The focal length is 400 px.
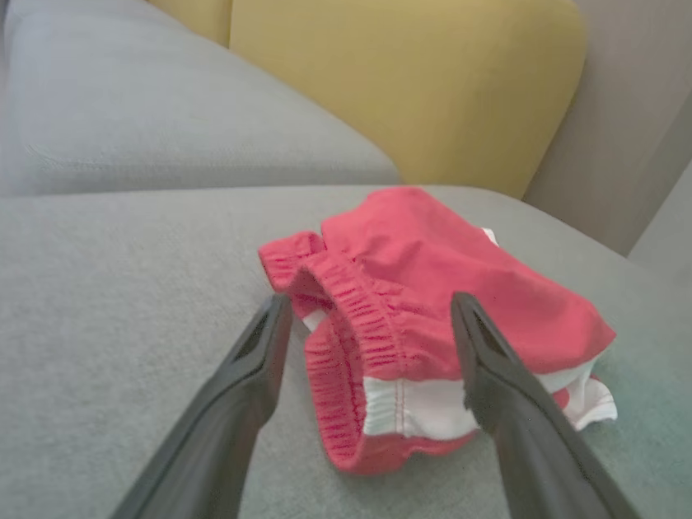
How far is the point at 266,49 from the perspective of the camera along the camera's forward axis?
1.208 metres

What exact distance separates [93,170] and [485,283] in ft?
1.470

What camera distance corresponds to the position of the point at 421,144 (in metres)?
0.744

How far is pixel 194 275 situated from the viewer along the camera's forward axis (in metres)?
0.242

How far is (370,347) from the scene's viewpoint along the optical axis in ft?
0.482

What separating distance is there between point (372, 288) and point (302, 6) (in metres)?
1.093

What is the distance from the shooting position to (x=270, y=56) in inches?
46.62

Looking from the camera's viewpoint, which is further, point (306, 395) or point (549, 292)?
point (549, 292)

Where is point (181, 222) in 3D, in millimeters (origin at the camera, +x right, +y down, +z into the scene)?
(-118, -26, 299)

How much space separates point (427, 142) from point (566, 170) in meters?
0.343

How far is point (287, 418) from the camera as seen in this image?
17.5 centimetres

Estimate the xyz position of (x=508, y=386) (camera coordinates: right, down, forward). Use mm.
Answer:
(31, 24, 75)

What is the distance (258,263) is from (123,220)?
0.104m

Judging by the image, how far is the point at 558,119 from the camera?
79.5 cm

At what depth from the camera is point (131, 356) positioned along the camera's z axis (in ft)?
0.600

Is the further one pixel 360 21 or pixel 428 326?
pixel 360 21

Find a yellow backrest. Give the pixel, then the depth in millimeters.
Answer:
(416, 66), 736 millimeters

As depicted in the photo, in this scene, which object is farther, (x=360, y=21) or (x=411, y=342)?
(x=360, y=21)
